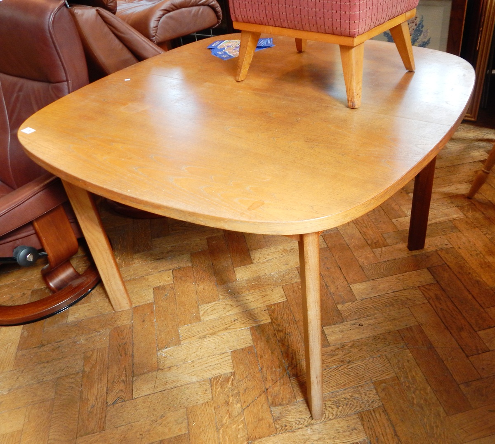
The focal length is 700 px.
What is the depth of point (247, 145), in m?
1.747
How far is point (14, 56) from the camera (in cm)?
229.8
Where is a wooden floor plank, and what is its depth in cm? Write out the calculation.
Location: (252, 393)
Opposite edges: (242, 349), (262, 437)
Size in pixels = √((262 − 242)² + (437 − 349)²) = 90 px
Physical size ≈ 26.2 cm
Depth = focal length × physical size / size in pixels = 700 × 26.2 / 90 = 203.8 cm
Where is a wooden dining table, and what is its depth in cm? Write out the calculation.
Location: (254, 148)
Opposite edges: (29, 155), (455, 128)
Size in pixels = √((455 − 29)² + (155 − 128)²) = 427 px
Physical size ≈ 109.9 cm
Depth = focal length × physical size / size in pixels = 700 × 109.9 / 427 = 180.2 cm
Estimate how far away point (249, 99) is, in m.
1.954
